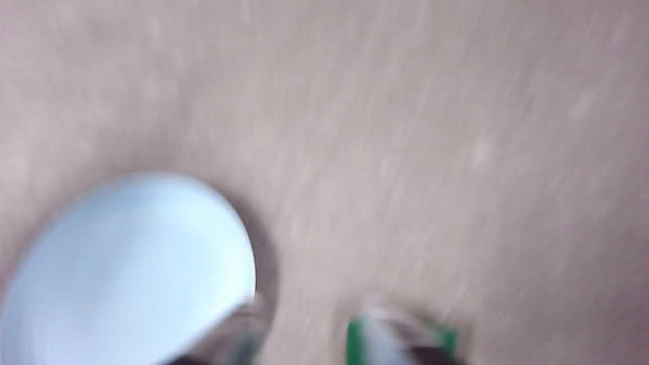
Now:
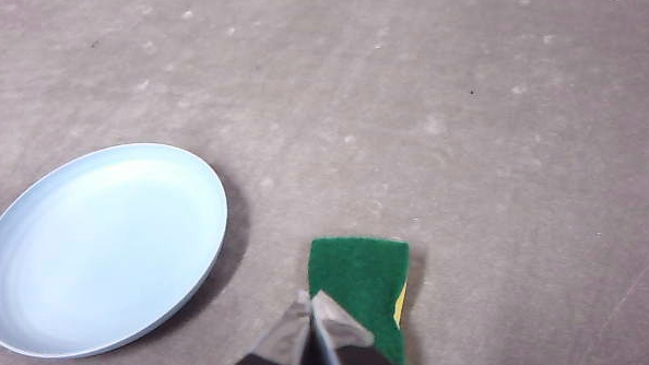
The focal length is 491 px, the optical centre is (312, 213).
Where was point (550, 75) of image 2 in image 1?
[622, 81]
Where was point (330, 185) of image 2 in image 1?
[366, 228]
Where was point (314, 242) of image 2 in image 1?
[353, 321]
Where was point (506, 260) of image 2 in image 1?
[567, 334]
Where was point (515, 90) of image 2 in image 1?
[580, 101]
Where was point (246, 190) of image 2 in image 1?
[274, 232]
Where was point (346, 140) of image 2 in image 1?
[383, 168]
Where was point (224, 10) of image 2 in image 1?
out of view
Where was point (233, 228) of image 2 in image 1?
[261, 284]
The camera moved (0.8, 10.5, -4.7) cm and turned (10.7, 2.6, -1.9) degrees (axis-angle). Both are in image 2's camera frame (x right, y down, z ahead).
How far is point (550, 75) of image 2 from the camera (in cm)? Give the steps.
Same point in image 1: (622, 81)
Lens distortion: small
Without the rotation = (622, 81) rotated by (-10.7, -2.6, 1.9) degrees = (586, 187)
Parallax in y = 187 - 75 = 112 px
Pixels from centre = 187 - 213 = -26 px
Depth = (focal length * move down - pixels from centre * move ahead) / parallax = (491 * 10.5 - (-26) * (-4.7)) / 112 = (5155.5 - 122.2) / 112 = 5033.3 / 112 = 44.9 cm
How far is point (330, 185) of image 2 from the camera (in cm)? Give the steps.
Same point in image 1: (366, 228)
Lens distortion: small
Without the rotation = (366, 228) rotated by (-10.7, -2.6, 1.9) degrees = (342, 323)
Parallax in y = 323 - 185 = 138 px
Pixels from centre = 323 - 213 = 110 px
Depth = (focal length * move down - pixels from centre * move ahead) / parallax = (491 * 10.5 - 110 * (-4.7)) / 138 = (5155.5 - (-517)) / 138 = 5672.5 / 138 = 41.1 cm
